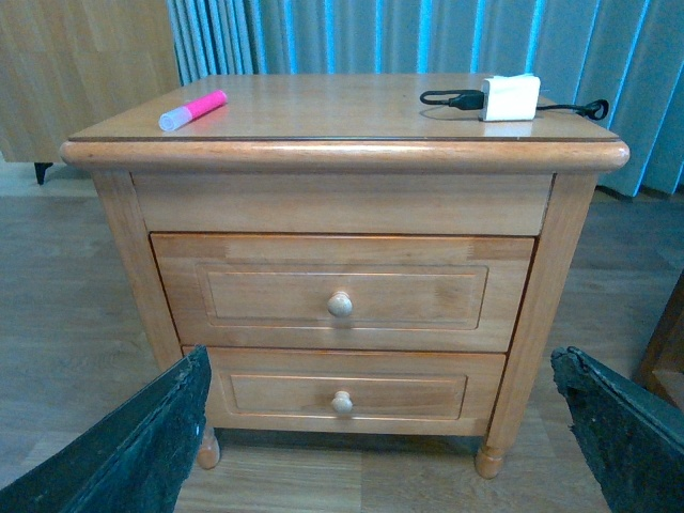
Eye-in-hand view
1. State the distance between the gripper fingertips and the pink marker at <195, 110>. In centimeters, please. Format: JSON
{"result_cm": 39.1}
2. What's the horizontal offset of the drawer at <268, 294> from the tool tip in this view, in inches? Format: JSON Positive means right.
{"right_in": -3.4}
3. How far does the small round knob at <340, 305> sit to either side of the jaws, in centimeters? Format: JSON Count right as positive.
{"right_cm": -1.1}
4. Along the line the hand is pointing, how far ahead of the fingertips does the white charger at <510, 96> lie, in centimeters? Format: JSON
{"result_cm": 33.5}
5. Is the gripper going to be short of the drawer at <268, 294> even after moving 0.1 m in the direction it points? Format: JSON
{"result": true}
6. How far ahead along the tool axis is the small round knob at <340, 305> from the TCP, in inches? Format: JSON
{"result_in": 10.7}
